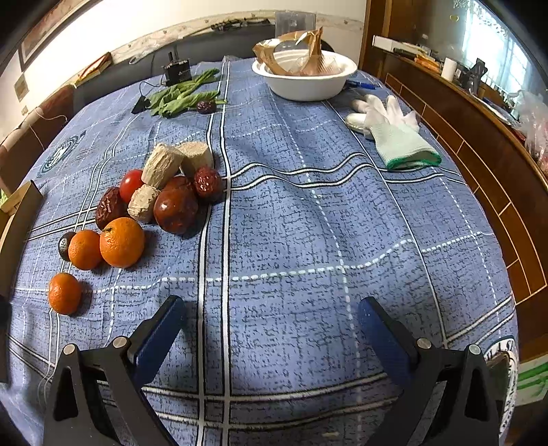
**Question:** How do the surface at (206, 258) and the surface at (329, 377) compare, which is closer to the camera?
**Answer:** the surface at (329, 377)

**Question:** How do the surface at (217, 206) and the surface at (173, 305) compare, which is closer to the camera?
**Answer:** the surface at (173, 305)

**Question:** How do the surface at (389, 273) and the surface at (345, 187) compare, which is closer to the camera?
**Answer:** the surface at (389, 273)

**Question:** At what distance from the camera does the surface at (116, 273) appear?
**Answer:** 120 mm

**Question:** Q: distance between the surface at (206, 258) and the surface at (173, 305)?
**Answer:** 38 mm

**Question:** Not the pixel distance, the real one: how far is the surface at (389, 273) from the surface at (345, 187)?
**Answer:** 79 mm

